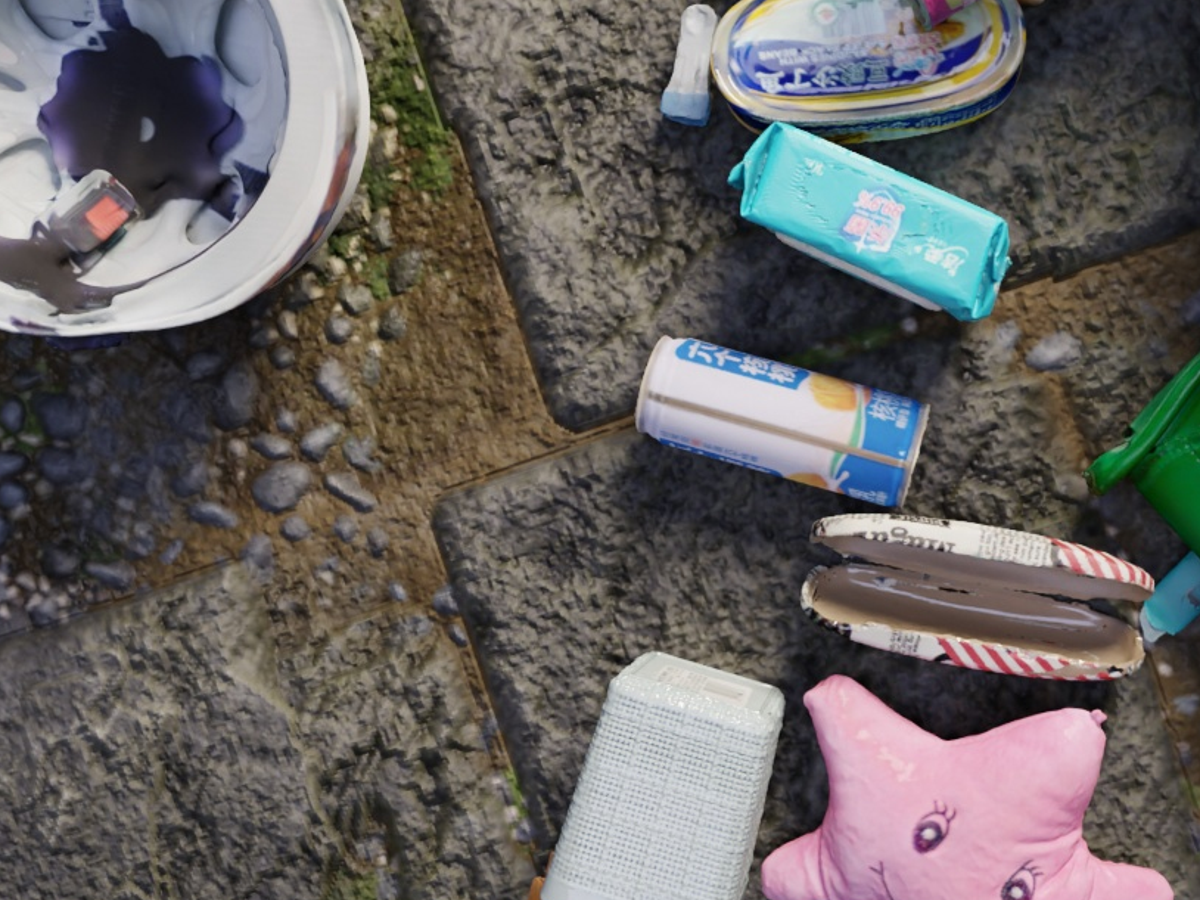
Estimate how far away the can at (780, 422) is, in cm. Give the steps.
Edge pixels: (640, 381), (916, 459)
True span ≈ 13.8 cm
Span in the image = √((916 − 640)² + (459 − 381)²) = 287 px
Focal length ≈ 1350 px
Distance = focal length × true span / span in the image = 1350 × 13.8 / 287 = 64.9 cm
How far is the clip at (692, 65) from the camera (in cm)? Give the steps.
Edge pixels: (695, 4), (684, 124)
True span ≈ 6.0 cm
Span in the image = √((695 − 684)² + (124 − 4)²) = 121 px
Distance = focal length × true span / span in the image = 1350 × 6.0 / 121 = 66.9 cm
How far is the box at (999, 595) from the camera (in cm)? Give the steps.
Edge pixels: (802, 584), (1143, 644)
True span ≈ 16.4 cm
Span in the image = √((1143 − 802)² + (644 − 584)²) = 346 px
Distance = focal length × true span / span in the image = 1350 × 16.4 / 346 = 64.0 cm
